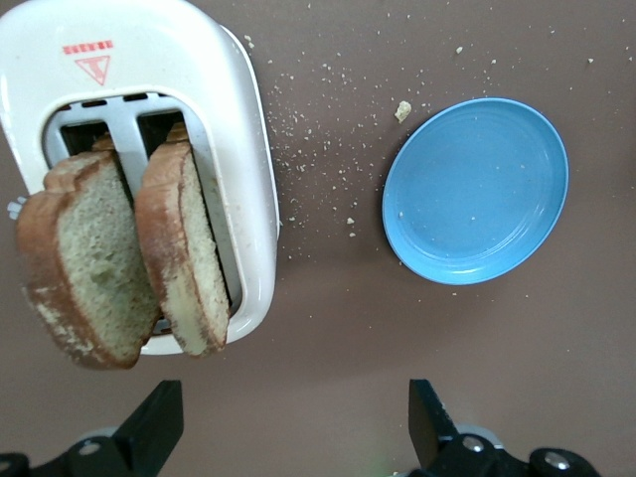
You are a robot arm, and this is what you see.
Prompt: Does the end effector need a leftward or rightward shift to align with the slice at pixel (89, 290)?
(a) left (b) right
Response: (a) left

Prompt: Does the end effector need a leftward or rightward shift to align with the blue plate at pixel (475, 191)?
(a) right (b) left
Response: (a) right

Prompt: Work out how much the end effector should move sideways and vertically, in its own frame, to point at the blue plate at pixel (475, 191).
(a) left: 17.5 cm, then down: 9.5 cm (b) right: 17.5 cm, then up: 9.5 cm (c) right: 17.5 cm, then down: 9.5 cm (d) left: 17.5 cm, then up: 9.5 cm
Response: (b) right: 17.5 cm, then up: 9.5 cm

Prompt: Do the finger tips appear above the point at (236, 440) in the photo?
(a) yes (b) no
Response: (a) yes

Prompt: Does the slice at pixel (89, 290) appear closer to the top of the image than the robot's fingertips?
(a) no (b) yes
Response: (b) yes

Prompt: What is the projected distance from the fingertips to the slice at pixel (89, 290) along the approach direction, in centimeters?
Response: 2.0 cm.

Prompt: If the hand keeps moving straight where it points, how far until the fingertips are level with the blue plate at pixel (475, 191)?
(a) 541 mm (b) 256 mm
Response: (b) 256 mm

